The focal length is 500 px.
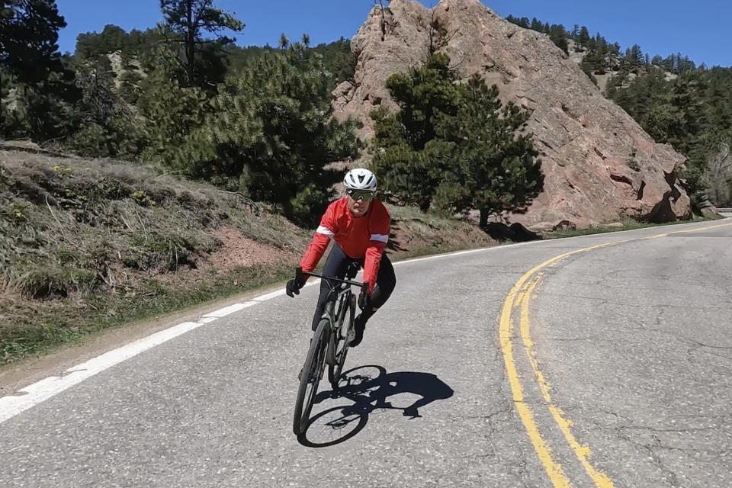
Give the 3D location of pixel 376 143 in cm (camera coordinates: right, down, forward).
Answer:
(54, -531, 2641)

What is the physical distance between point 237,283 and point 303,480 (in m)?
8.03

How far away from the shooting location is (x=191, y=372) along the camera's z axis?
193 inches

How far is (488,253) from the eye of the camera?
17891mm

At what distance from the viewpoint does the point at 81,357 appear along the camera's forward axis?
211 inches

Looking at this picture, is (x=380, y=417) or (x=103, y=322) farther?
(x=103, y=322)

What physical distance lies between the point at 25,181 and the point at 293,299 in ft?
17.2

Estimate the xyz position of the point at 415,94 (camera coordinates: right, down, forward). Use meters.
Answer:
(2.50, -7.45, 24.95)

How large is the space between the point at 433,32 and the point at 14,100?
102ft

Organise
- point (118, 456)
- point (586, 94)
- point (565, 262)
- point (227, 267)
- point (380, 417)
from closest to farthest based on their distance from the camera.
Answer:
point (118, 456), point (380, 417), point (227, 267), point (565, 262), point (586, 94)

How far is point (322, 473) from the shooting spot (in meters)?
3.18

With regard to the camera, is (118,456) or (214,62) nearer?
(118,456)

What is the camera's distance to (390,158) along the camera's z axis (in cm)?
2397

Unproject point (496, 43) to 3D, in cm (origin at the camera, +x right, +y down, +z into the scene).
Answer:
(1073, -1642, 4094)

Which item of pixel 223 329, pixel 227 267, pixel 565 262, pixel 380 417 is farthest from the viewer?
pixel 565 262

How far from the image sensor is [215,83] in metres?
23.5

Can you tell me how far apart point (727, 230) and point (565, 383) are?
2909 centimetres

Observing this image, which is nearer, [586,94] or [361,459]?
[361,459]

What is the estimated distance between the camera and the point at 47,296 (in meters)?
7.21

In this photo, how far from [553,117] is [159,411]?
39.6m

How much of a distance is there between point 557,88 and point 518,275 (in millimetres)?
33725

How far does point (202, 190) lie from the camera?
1380cm

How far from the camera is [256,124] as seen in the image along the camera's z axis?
585 inches
